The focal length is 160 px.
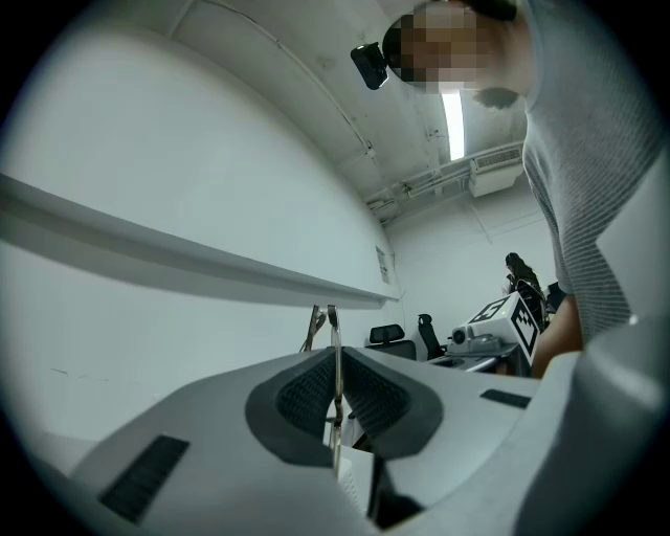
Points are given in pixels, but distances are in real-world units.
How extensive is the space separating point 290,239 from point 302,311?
0.458 metres

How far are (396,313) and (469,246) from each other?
1640 mm

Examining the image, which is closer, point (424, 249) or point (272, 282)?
point (272, 282)

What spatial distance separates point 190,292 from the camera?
1.618 feet

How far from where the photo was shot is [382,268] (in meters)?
2.235

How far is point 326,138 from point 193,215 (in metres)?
1.786

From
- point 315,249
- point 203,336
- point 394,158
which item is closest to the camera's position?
point 203,336

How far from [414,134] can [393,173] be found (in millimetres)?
682

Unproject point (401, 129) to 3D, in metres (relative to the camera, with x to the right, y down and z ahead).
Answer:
(0.859, -1.764, 1.557)

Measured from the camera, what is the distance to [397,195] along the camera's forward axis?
2505 mm

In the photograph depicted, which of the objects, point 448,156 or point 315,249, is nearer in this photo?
point 315,249

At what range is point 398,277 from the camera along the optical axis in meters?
2.739

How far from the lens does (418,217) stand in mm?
2760

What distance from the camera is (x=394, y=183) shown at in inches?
93.14

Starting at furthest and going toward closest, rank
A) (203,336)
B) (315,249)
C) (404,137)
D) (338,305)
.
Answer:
1. (404,137)
2. (338,305)
3. (315,249)
4. (203,336)

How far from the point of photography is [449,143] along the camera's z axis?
1283 millimetres

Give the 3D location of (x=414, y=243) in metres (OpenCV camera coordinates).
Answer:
(1.464, -0.426, 2.711)

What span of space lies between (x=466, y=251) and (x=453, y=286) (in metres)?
0.608

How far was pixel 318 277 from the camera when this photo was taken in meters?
0.975

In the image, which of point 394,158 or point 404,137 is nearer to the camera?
point 404,137

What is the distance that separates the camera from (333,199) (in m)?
1.526

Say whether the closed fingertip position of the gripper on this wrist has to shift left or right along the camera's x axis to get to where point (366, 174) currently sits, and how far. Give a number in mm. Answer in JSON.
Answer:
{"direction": "right", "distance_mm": 466}

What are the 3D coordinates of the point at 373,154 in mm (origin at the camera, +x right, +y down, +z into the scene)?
(452, -1311, 1591)

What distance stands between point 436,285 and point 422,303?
0.368 meters

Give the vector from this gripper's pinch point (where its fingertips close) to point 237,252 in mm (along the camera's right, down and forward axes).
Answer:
(-399, -109, 466)

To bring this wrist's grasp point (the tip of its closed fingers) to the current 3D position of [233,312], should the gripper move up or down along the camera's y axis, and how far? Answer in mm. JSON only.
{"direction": "down", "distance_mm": 154}

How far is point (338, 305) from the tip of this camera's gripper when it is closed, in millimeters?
1259
